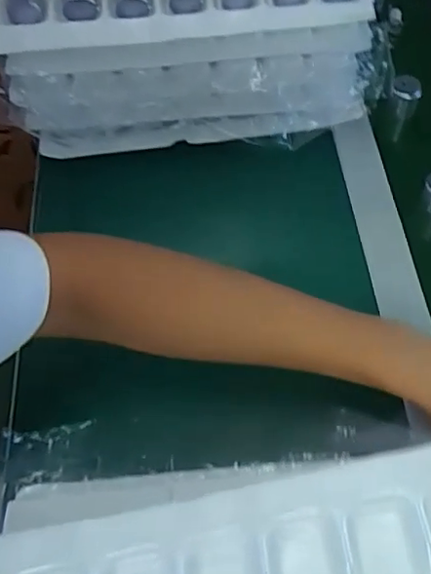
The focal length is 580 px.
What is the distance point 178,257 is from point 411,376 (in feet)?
0.578

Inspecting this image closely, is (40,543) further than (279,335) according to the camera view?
No

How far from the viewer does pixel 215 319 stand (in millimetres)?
392

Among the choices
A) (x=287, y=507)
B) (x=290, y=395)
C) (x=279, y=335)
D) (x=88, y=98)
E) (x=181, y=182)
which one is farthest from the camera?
(x=181, y=182)

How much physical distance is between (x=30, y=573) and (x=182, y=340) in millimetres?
153

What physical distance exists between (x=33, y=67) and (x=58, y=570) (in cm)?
37.9

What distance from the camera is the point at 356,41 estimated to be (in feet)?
1.586

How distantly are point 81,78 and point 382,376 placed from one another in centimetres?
35.4

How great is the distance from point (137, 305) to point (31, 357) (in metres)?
0.149

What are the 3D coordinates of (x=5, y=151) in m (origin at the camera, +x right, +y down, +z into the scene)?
(-0.269, -0.177, 0.778)

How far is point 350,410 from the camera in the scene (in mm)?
455

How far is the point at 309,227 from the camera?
613mm

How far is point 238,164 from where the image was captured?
1.925ft

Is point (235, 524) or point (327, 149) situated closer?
point (235, 524)

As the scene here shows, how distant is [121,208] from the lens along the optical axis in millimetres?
615

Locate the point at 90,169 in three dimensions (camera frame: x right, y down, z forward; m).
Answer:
(-0.123, -0.118, 0.588)

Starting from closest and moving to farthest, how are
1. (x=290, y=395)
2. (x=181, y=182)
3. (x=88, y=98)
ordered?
(x=290, y=395) → (x=88, y=98) → (x=181, y=182)

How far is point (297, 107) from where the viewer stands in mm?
547

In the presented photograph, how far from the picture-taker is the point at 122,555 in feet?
1.087

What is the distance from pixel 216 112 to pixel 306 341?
268 mm

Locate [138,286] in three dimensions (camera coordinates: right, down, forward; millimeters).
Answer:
(-48, -2, 387)

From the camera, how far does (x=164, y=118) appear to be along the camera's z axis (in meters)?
0.551

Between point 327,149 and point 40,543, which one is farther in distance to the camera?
point 327,149
